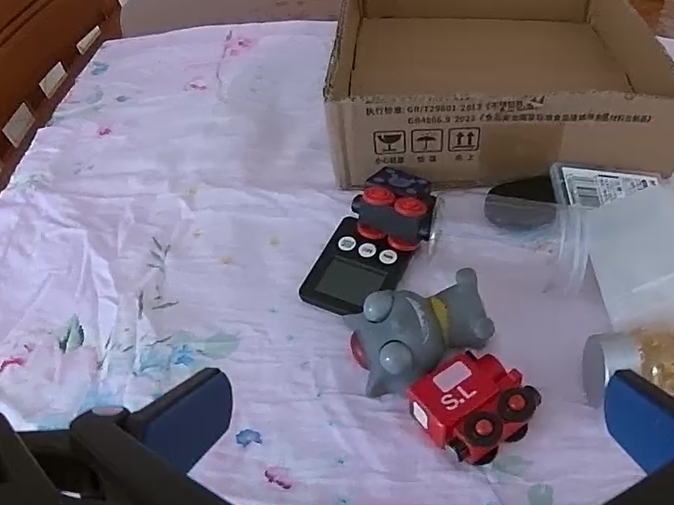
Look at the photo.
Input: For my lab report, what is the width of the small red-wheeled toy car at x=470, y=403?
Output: about 5.4 centimetres
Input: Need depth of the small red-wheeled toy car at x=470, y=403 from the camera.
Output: about 26.3 centimetres
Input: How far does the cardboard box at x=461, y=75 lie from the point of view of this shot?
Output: about 47.5 centimetres
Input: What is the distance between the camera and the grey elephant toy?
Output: about 27.6 centimetres
